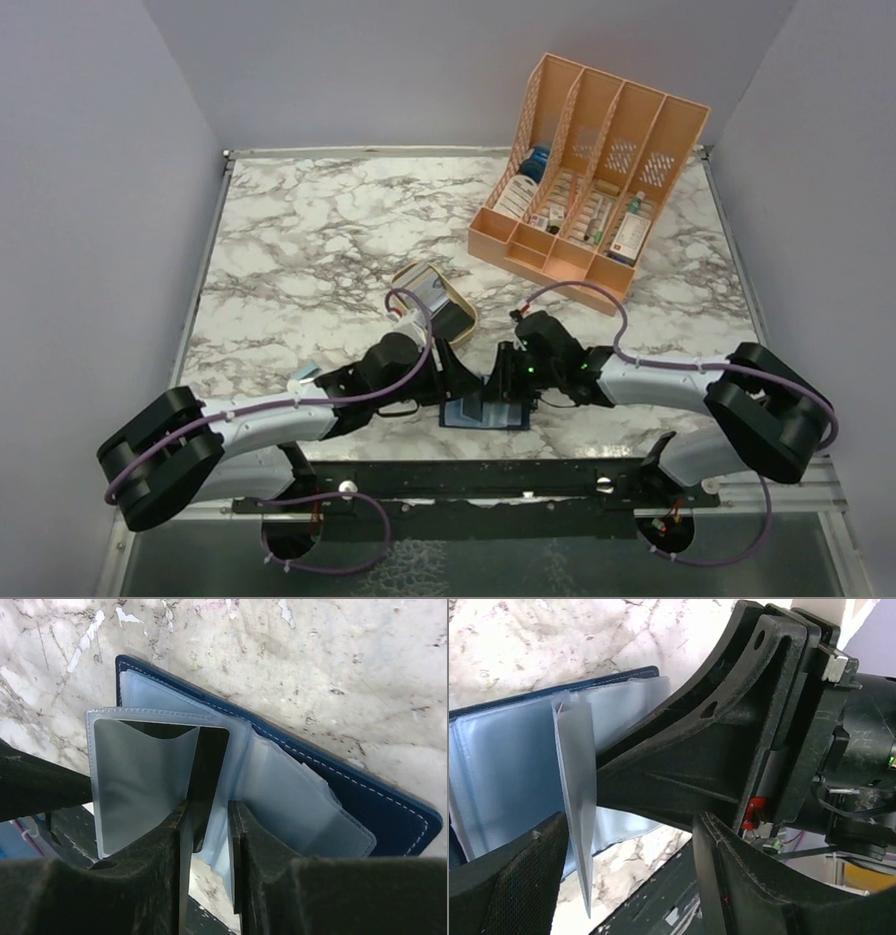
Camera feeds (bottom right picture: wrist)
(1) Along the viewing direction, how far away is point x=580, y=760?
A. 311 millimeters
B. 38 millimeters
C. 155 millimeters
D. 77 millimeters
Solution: C
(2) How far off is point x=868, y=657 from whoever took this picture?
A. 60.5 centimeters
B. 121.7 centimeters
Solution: A
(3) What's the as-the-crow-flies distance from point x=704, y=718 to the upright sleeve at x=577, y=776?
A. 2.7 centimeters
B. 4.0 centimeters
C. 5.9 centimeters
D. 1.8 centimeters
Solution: C
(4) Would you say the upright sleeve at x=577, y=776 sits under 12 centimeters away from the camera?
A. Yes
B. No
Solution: B
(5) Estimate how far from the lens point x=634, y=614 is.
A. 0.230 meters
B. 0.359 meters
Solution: A
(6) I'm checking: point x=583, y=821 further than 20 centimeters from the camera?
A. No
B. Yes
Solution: A
